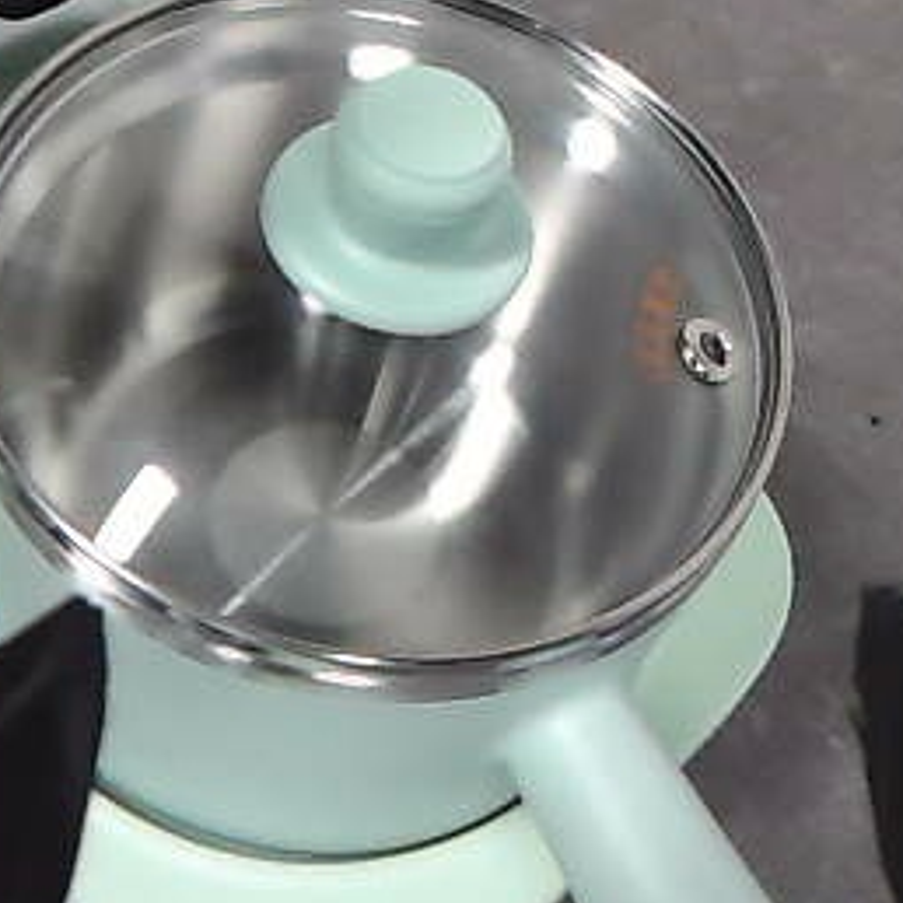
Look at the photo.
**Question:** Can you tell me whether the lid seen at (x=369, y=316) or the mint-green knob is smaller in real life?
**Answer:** The mint-green knob.

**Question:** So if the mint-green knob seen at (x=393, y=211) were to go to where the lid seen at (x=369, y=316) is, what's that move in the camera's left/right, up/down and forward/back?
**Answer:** 0.005 m to the left, then 0.018 m down, then 0.008 m forward.

